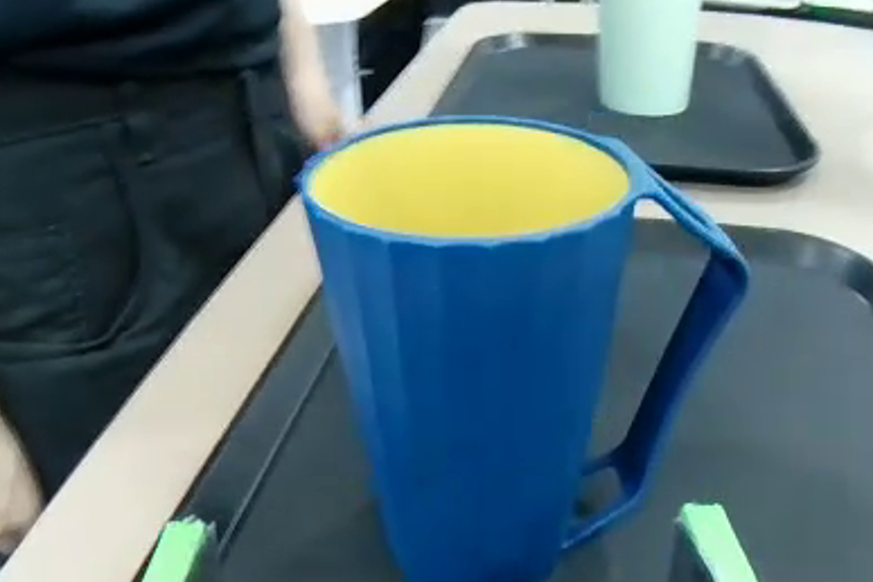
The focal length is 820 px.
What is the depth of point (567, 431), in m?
0.191
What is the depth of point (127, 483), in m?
0.265
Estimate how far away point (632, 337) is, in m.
0.328
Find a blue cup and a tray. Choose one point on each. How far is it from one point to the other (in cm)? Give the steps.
Blue cup: pixel (454, 289), depth: about 15.7 cm
Tray: pixel (741, 136), depth: about 53.4 cm
Offset in the image plane: about 23.3 cm
Depth offset = 53.4 - 15.7 = 37.7 cm
Distance = sqrt(offset in the image plane^2 + depth offset^2) = sqrt(23.3^2 + 37.7^2) = 44.3 cm
